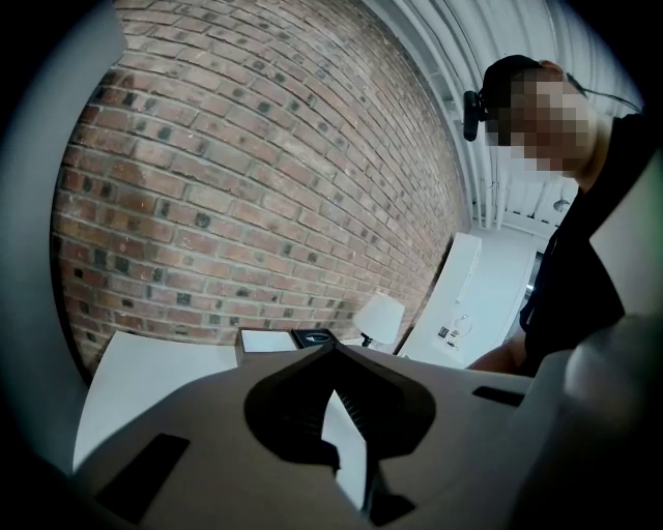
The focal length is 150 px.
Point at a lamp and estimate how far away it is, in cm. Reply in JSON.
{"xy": [378, 319], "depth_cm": 62.9}
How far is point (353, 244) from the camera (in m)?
0.67
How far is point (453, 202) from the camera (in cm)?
127.2
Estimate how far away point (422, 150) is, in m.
0.74
